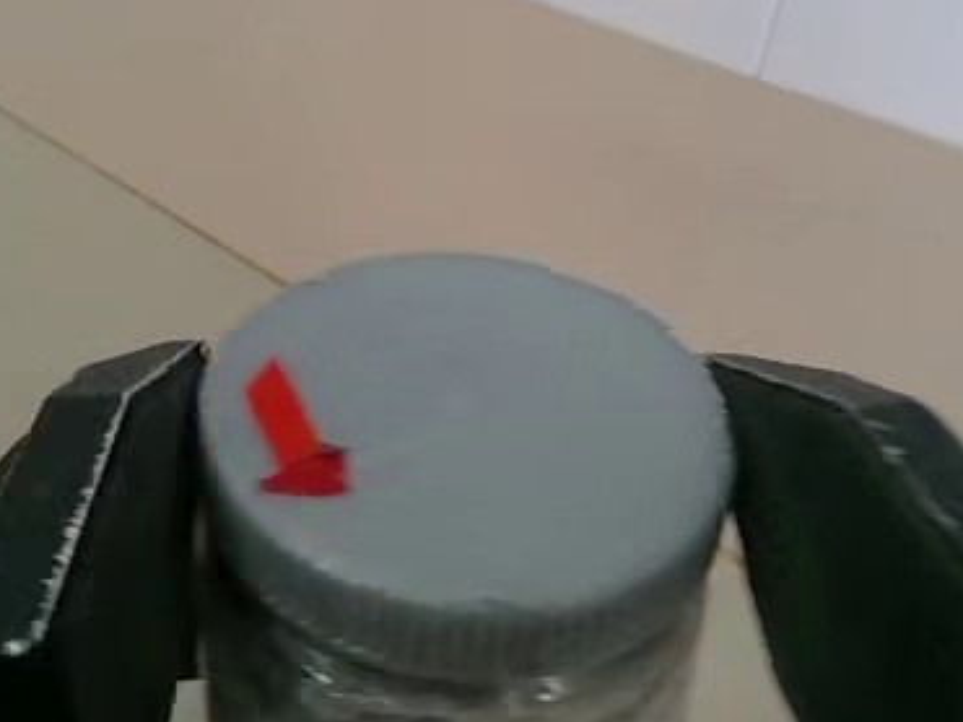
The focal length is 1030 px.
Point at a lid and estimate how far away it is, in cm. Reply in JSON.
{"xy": [463, 422], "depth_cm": 8.5}
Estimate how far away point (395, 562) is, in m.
0.073
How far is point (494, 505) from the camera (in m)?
0.078
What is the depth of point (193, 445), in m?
0.090
